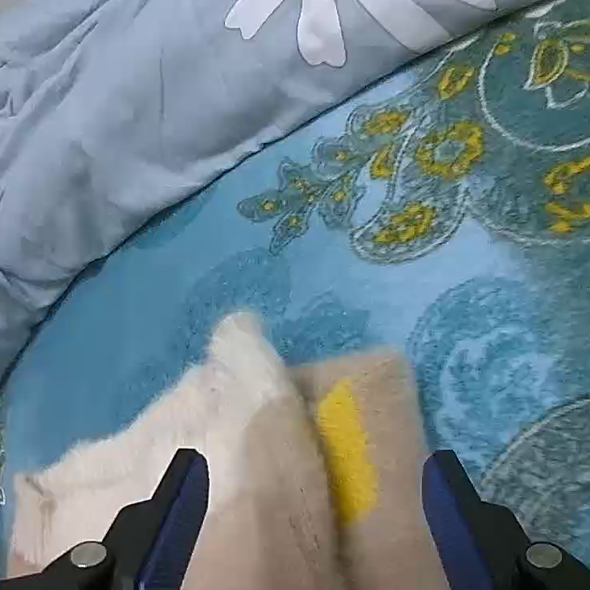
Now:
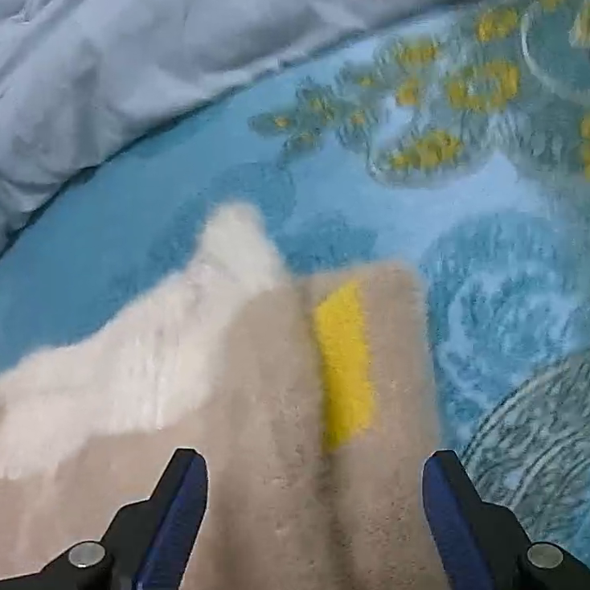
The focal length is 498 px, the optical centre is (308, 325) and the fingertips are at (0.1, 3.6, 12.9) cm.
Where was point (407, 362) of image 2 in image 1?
[402, 442]
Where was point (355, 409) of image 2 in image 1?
[360, 492]
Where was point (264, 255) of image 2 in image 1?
[267, 359]
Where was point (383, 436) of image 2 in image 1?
[387, 512]
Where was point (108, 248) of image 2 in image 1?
[127, 339]
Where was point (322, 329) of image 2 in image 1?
[325, 423]
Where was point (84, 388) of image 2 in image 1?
[125, 481]
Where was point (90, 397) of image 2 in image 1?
[132, 489]
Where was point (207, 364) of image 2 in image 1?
[232, 459]
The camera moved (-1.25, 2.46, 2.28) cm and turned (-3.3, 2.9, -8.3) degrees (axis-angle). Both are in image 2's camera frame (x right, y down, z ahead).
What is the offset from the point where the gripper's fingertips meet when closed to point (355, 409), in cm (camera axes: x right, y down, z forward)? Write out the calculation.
In image 1: (360, 492)
Lens distortion: too large to triangulate
Depth: about 15.4 cm
Right of the camera = (x - centre x) * depth / focal length = (355 - 308) * 15.4 / 498 = 1.5 cm
Down from the camera = (y - centre y) * depth / focal length = (409 - 325) * 15.4 / 498 = 2.6 cm
Offset = (right, down, depth) - fingertips = (1.5, 2.6, 15.4) - (0.1, 3.6, 12.9) = (1.4, -1.0, 2.5) cm
Between the fingers? no
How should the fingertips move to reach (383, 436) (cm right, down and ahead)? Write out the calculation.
In image 1: (387, 512)
Lens distortion: too large to triangulate
Depth: about 14.7 cm
Right of the camera = (x - centre x) * depth / focal length = (383 - 308) * 14.7 / 498 = 2.2 cm
Down from the camera = (y - centre y) * depth / focal length = (436 - 325) * 14.7 / 498 = 3.3 cm
Offset = (right, down, depth) - fingertips = (2.2, 3.3, 14.7) - (0.1, 3.6, 12.9) = (2.1, -0.3, 1.8) cm
Between the fingers? no
